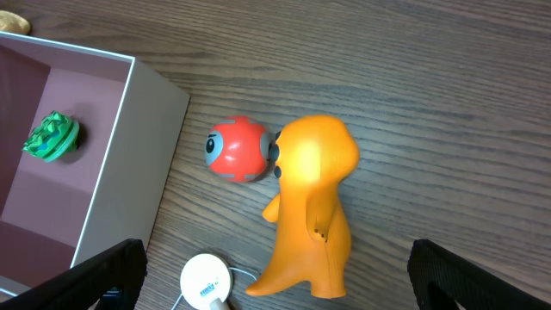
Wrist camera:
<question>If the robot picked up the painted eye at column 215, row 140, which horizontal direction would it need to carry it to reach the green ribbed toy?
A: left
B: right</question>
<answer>A</answer>
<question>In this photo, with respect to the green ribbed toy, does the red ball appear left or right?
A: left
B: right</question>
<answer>B</answer>
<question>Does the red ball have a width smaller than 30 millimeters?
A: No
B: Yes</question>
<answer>A</answer>
